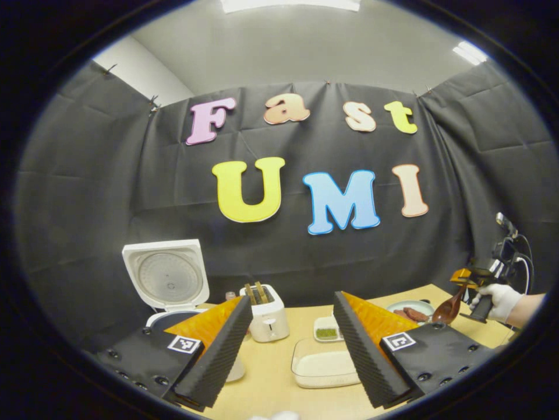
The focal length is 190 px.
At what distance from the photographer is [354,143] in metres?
0.856

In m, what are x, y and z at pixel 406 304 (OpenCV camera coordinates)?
(0.506, 0.437, 0.530)

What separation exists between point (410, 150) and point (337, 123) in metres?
0.439

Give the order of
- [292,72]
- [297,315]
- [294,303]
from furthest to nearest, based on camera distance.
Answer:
[292,72] → [294,303] → [297,315]

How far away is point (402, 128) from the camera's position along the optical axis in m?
0.814

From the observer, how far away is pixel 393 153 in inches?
31.85

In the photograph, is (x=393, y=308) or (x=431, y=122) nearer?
(x=393, y=308)

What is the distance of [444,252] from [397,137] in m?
0.743

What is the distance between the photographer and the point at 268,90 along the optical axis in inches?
36.55

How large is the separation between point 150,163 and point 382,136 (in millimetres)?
1351

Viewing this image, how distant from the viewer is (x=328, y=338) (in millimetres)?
483

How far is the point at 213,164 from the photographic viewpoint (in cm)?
90.4

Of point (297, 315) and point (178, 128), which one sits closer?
point (297, 315)

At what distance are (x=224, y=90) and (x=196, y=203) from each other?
856mm

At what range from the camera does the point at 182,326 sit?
0.085 metres

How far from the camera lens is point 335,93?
872 millimetres

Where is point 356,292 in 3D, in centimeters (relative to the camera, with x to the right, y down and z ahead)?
(37.5, 46.7, 78.6)
